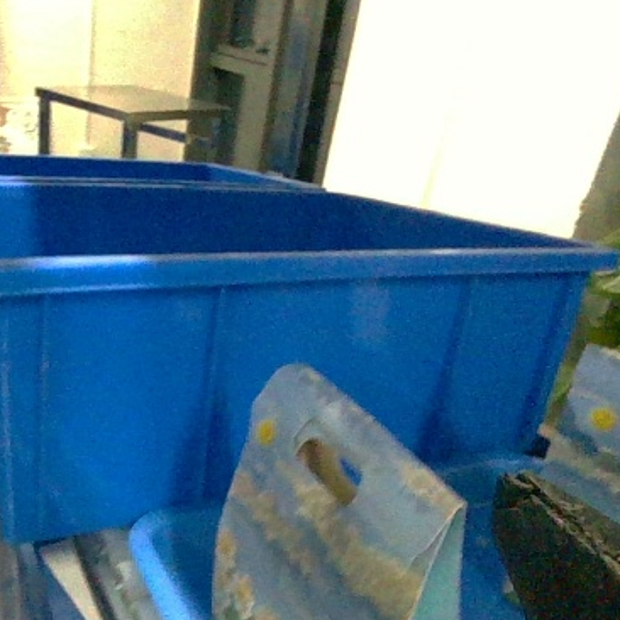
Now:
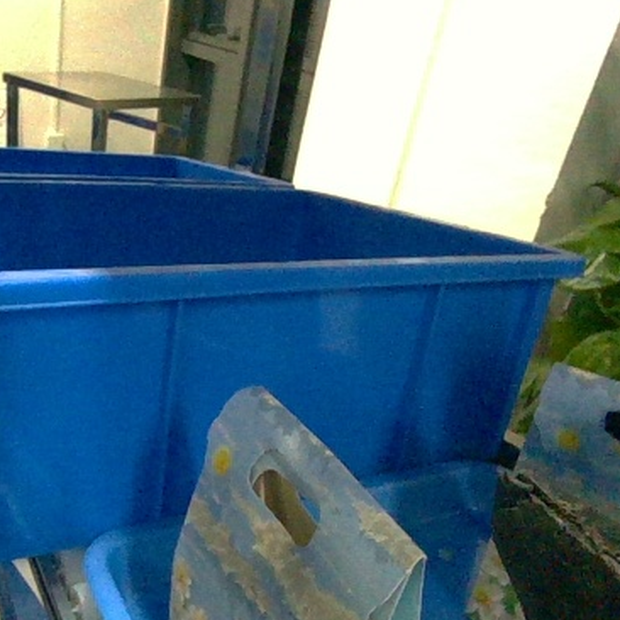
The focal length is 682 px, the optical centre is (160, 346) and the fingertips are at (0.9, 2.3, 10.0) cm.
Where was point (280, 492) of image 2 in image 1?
[321, 460]
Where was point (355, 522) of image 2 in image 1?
[396, 479]
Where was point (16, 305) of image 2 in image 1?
[69, 288]
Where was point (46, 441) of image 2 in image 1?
[96, 420]
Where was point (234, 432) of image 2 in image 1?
[277, 405]
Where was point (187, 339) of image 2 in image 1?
[228, 325]
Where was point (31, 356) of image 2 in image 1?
[83, 338]
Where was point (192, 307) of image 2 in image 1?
[232, 294]
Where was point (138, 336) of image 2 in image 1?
[182, 321]
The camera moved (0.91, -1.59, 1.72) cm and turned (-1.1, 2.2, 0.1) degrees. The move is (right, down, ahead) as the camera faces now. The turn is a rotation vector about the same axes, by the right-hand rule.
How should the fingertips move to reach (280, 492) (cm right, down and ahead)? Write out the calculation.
Same point in image 1: (321, 460)
Lens distortion: small
Corrected for the turn = (321, 460) rotated by (1.1, -2.2, -0.1) degrees = (293, 445)
Shift in y = 445 - 492 = -47 px
Pixels from centre = 445 - 346 = 99 px
Depth = (focal length * move down - pixels from centre * move ahead) / shift = (682 * (-1.59) - 99 * 1.72) / (-47) = (-1084.38 - 170.28) / (-47) = -1254.66 / (-47) = 26.7 cm
Right of the camera = (x - centre x) * depth / focal length = (280 - 160) * 26.7 / 682 = 4.7 cm
Down from the camera = (y - centre y) * depth / focal length = (492 - 346) * 26.7 / 682 = 5.7 cm
Offset = (right, down, depth) - fingertips = (4.7, 5.7, 26.7) - (0.9, 2.3, 10.0) = (3.8, 3.4, 16.7) cm
If I closed now, would that point be between the fingertips? no
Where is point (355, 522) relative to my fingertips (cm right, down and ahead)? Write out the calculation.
Same point in image 1: (396, 479)
Lens distortion: small
Corrected for the turn = (396, 479) rotated by (1.1, -2.2, -0.1) degrees = (366, 464)
Shift in y = 464 - 522 = -58 px
Pixels from centre = 464 - 346 = 118 px
Depth = (focal length * move down - pixels from centre * move ahead) / shift = (682 * (-1.59) - 118 * 1.72) / (-58) = (-1084.38 - 202.96) / (-58) = -1287.34 / (-58) = 22.2 cm
Right of the camera = (x - centre x) * depth / focal length = (355 - 160) * 22.2 / 682 = 6.3 cm
Down from the camera = (y - centre y) * depth / focal length = (522 - 346) * 22.2 / 682 = 5.7 cm
Offset = (right, down, depth) - fingertips = (6.3, 5.7, 22.2) - (0.9, 2.3, 10.0) = (5.4, 3.4, 12.2) cm
If I closed now, would that point be between the fingertips? no
